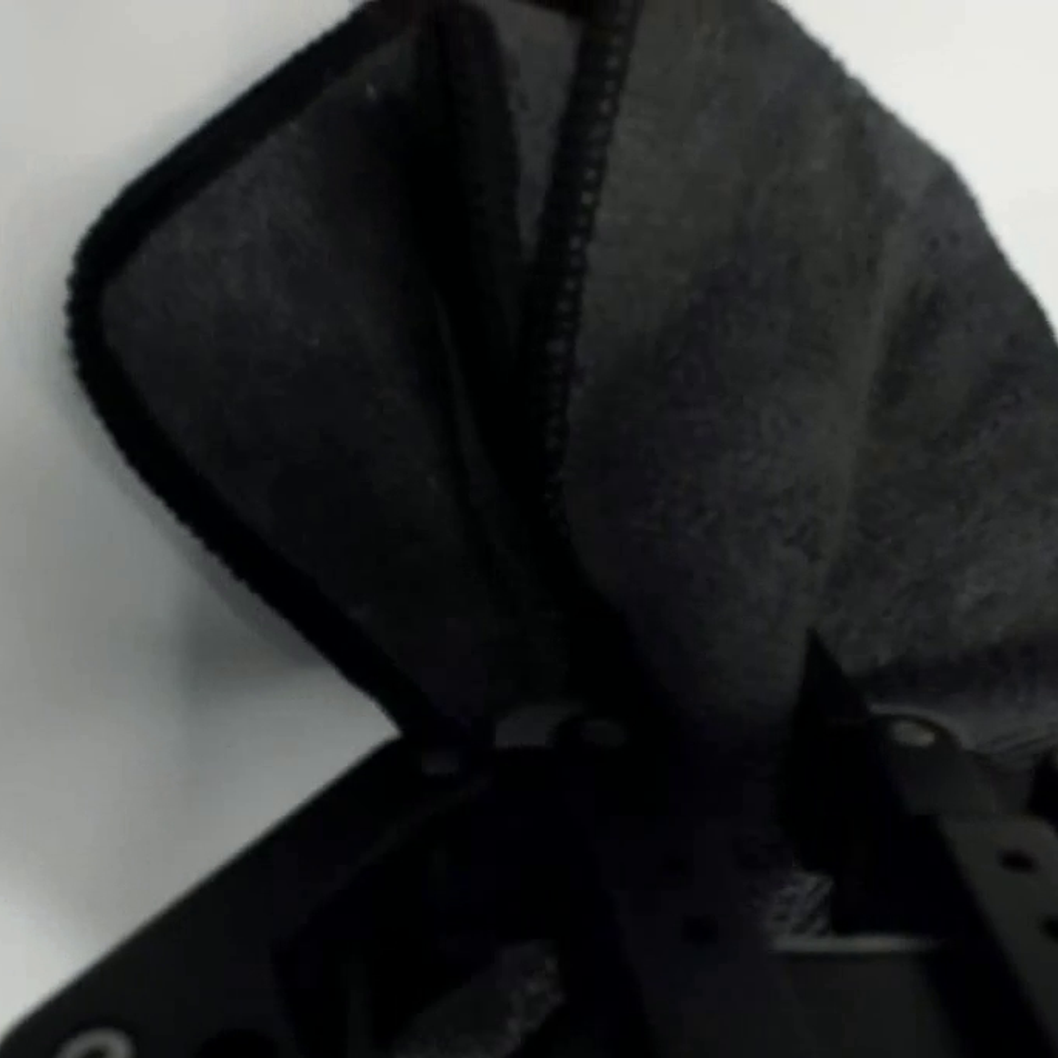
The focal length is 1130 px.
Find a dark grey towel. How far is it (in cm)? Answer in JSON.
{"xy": [817, 450], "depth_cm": 13.5}
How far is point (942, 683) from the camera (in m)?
0.156
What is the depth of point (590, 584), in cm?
13.6
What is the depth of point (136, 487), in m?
0.164
